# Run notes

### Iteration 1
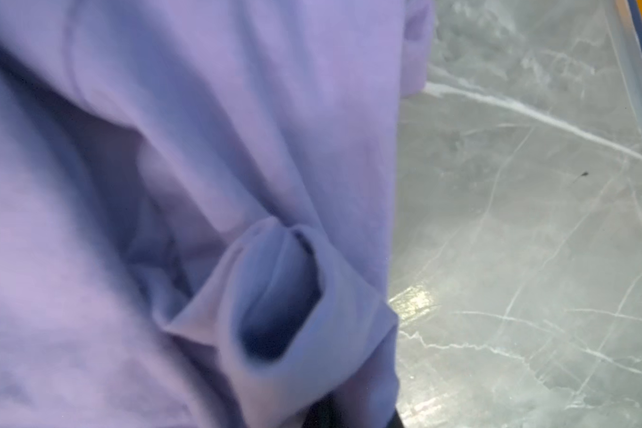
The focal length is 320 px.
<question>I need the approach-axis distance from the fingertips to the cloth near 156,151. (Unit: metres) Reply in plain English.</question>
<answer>About 0.036 meters along the axis.</answer>

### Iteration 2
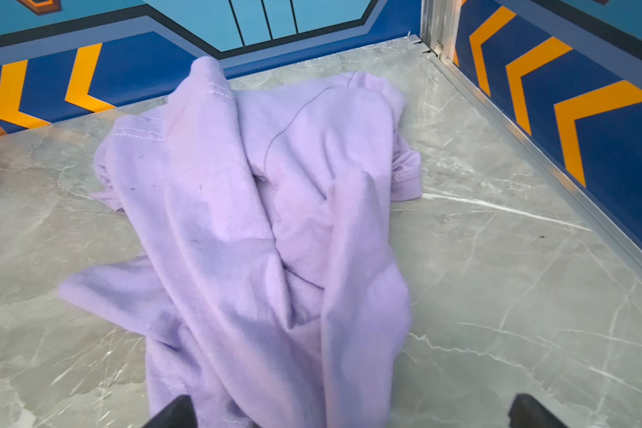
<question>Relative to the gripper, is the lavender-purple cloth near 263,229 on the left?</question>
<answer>yep</answer>
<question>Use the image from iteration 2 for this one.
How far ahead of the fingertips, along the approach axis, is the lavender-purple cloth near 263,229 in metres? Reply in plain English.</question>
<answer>0.116 meters forward.</answer>
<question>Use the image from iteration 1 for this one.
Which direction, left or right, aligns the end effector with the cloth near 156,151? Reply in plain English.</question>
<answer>I'd say left.</answer>
